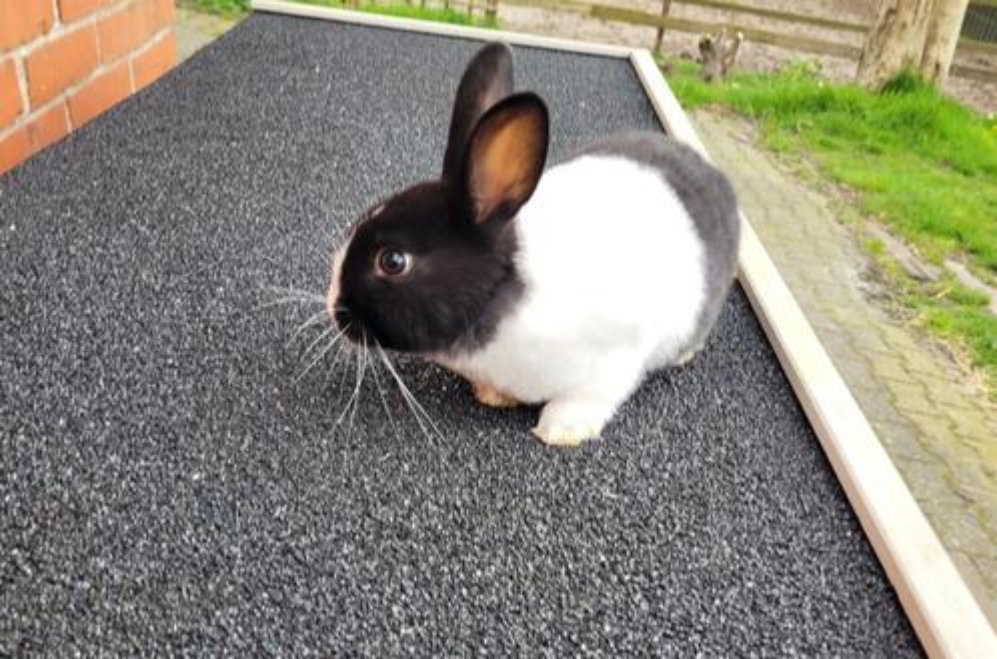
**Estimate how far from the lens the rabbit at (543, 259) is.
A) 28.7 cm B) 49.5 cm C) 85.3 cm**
C

